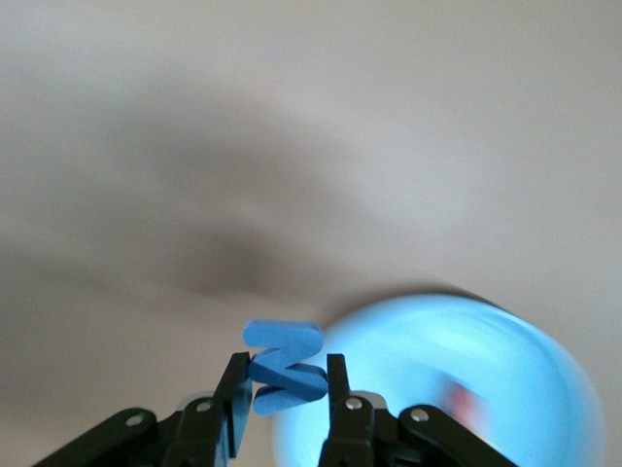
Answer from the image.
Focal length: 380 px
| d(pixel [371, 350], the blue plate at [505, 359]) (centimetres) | 8.9 |
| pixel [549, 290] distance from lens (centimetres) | 24.6 |
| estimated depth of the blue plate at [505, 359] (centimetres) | 24.6 |
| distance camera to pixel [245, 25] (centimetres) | 21.9 |
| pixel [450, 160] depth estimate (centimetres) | 23.2 |
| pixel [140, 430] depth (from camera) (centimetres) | 10.4 |
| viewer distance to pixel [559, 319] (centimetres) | 25.0 |
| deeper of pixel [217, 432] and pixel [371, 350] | pixel [371, 350] |
